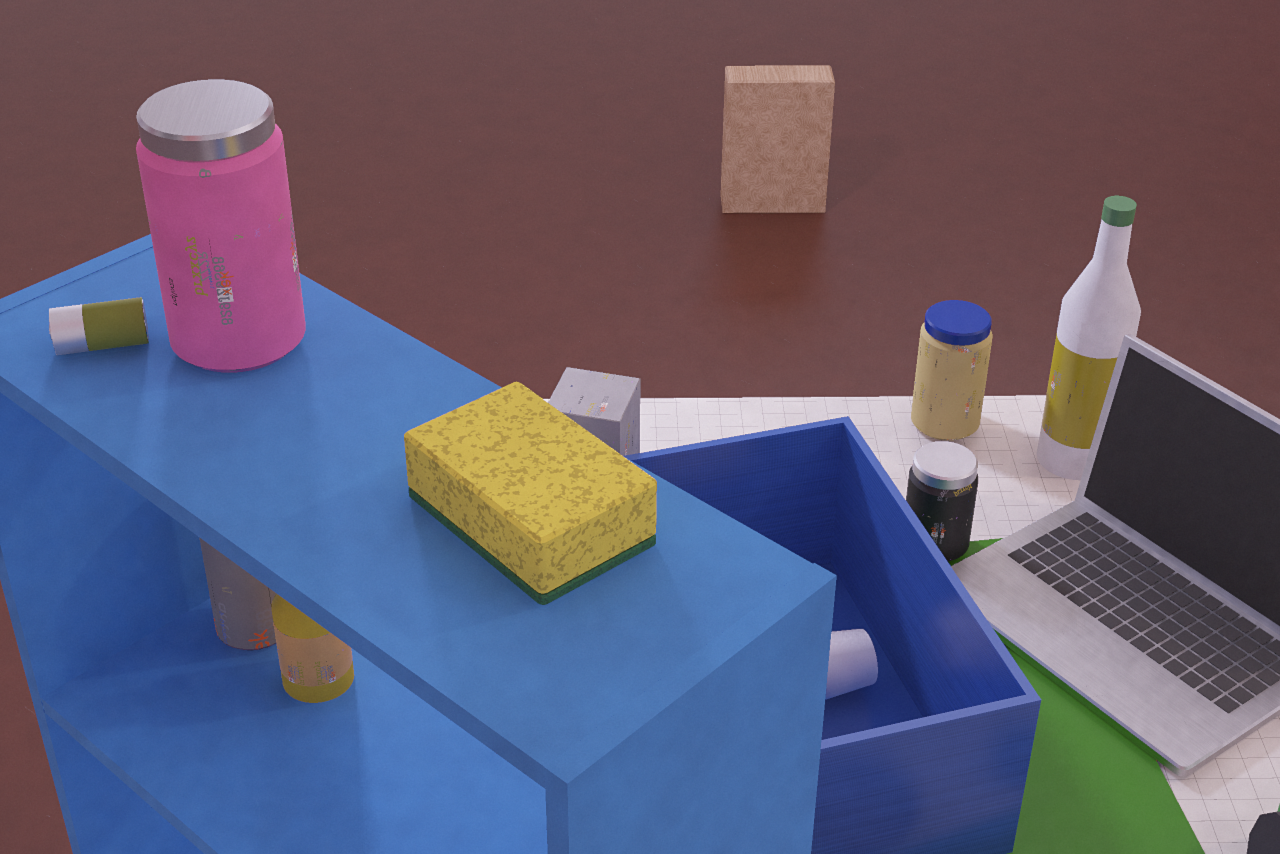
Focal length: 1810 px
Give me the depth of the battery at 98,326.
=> 98.9 cm
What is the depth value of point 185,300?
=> 95.9 cm
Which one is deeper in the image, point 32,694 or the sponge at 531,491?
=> point 32,694
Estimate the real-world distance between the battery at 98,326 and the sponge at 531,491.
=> 29.9 cm
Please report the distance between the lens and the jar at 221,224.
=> 92.8 cm
